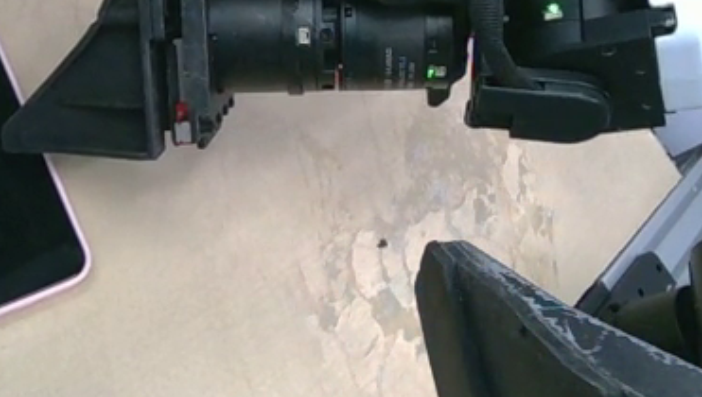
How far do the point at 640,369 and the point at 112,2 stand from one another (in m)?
0.288

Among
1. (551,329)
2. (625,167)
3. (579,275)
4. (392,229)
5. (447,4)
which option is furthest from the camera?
(625,167)

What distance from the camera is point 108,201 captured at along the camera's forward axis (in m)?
0.415

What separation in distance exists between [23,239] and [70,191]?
0.142ft

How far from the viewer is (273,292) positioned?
460 millimetres

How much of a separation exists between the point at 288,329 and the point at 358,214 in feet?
0.321

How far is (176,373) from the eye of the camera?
1.332 ft

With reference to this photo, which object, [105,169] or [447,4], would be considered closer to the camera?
[447,4]

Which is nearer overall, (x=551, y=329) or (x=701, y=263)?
(x=551, y=329)

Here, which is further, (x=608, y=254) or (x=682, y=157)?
(x=682, y=157)

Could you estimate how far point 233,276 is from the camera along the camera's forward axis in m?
0.447

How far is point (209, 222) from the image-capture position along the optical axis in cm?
45.0

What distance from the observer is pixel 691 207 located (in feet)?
2.527

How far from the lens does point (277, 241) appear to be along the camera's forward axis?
47.3 cm

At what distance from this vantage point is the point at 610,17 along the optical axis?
32.4 centimetres

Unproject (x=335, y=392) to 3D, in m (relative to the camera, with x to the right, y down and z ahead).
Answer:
(-0.010, 0.106, 0.462)

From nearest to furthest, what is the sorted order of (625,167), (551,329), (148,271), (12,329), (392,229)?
(551,329) → (12,329) → (148,271) → (392,229) → (625,167)

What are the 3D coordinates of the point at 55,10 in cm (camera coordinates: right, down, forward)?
(-16.6, -10.6, 43.5)

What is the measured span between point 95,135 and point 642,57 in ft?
0.752

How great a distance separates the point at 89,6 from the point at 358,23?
0.195m

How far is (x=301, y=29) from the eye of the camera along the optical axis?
0.337 metres

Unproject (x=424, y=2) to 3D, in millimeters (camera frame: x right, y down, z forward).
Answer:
(29, -78, 324)

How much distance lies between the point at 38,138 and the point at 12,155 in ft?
0.100
